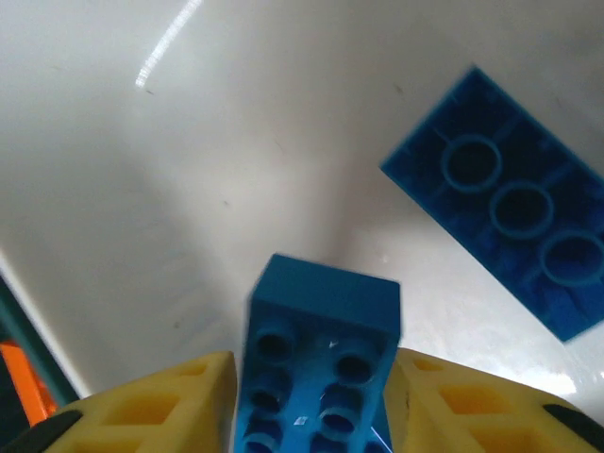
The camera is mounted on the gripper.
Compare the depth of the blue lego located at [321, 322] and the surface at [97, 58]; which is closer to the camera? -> The blue lego located at [321, 322]
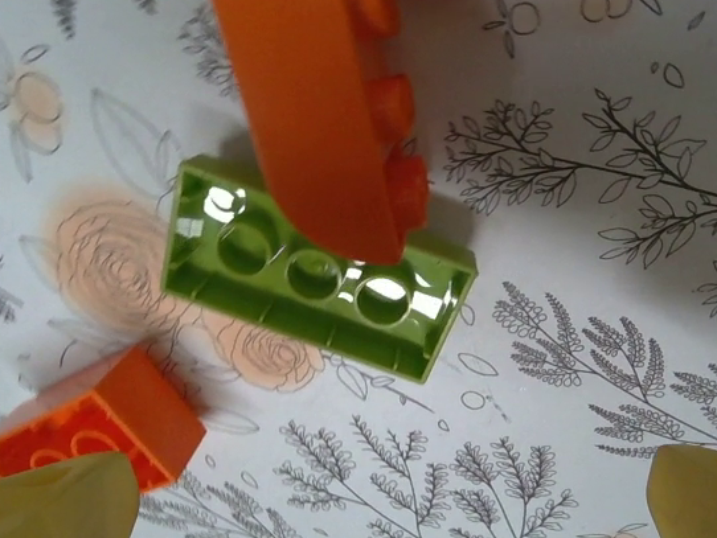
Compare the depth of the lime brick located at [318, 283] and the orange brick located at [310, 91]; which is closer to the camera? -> The orange brick
